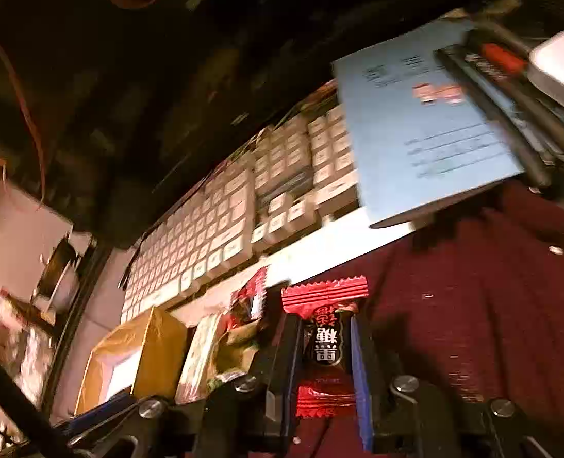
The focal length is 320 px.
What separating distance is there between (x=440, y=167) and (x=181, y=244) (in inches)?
10.55

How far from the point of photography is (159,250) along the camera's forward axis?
1.215 ft

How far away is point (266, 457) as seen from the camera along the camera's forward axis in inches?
5.41

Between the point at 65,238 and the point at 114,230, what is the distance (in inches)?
38.81

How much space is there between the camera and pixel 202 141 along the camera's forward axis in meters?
0.325

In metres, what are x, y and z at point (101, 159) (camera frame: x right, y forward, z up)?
(-0.228, 0.344, 0.086)

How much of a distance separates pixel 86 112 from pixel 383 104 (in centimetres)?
30.6

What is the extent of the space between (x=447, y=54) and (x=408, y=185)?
111mm

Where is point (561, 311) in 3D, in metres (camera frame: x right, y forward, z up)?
(0.099, 0.078, -0.029)

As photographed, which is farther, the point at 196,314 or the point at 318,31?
the point at 196,314

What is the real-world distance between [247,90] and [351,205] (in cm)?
15.8

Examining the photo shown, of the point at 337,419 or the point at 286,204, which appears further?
the point at 286,204

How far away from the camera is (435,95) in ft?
0.533

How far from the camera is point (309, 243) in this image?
21.3 cm

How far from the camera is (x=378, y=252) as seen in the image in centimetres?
17.0

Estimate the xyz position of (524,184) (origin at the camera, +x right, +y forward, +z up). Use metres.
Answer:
(0.104, 0.107, 0.021)

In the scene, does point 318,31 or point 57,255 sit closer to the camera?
point 318,31

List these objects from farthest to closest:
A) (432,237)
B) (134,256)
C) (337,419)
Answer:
(134,256), (432,237), (337,419)

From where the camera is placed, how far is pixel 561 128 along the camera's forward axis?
0.301 ft

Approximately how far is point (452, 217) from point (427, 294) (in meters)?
0.043

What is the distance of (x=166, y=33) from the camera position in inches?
8.94

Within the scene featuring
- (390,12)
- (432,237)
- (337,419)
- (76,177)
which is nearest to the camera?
(337,419)

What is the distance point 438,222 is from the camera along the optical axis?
149 millimetres
